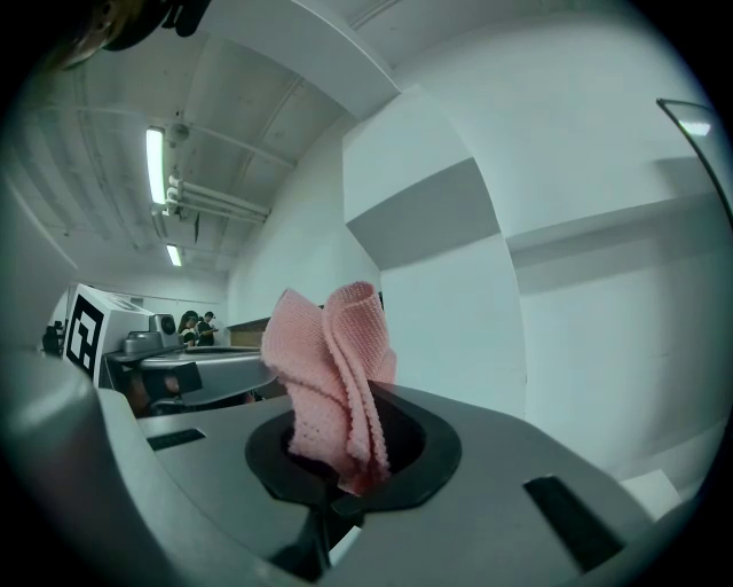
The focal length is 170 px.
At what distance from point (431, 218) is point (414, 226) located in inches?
2.10

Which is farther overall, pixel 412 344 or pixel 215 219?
pixel 215 219

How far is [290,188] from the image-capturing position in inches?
61.57

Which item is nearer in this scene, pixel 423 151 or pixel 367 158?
pixel 423 151

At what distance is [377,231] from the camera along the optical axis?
0.52 metres

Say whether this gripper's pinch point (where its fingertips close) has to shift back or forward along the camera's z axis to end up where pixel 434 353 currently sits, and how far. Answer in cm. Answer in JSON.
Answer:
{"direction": "forward", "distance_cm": 36.0}

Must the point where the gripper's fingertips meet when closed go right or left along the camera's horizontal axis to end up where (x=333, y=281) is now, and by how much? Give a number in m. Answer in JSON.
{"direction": "left", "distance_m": 0.167}

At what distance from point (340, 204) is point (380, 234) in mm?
576

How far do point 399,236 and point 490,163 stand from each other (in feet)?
1.35

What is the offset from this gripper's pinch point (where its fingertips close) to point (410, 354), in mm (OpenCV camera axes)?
(144, 134, 411)

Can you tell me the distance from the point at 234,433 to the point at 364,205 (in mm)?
547

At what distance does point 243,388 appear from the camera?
0.09 meters

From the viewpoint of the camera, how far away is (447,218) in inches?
16.10

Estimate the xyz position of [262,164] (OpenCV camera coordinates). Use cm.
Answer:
(-119.1, -149.8, 152.6)

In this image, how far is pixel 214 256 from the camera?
10.354 ft

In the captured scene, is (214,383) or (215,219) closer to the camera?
(214,383)

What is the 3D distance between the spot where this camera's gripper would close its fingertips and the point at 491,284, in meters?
0.43

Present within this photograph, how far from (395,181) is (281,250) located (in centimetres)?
134.1

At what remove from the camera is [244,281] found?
2.40 meters

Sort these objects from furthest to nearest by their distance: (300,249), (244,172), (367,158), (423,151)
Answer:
(244,172)
(300,249)
(367,158)
(423,151)

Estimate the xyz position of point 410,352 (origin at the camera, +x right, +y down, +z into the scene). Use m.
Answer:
(0.137, 0.180, 0.520)

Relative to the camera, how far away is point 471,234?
411mm

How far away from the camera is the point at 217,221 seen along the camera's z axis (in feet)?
7.41

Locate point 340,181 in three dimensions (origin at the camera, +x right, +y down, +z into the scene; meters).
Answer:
(-0.165, -0.717, 0.972)

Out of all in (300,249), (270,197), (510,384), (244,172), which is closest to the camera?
(510,384)

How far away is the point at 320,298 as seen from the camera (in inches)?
37.95

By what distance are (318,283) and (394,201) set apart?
68.7 cm
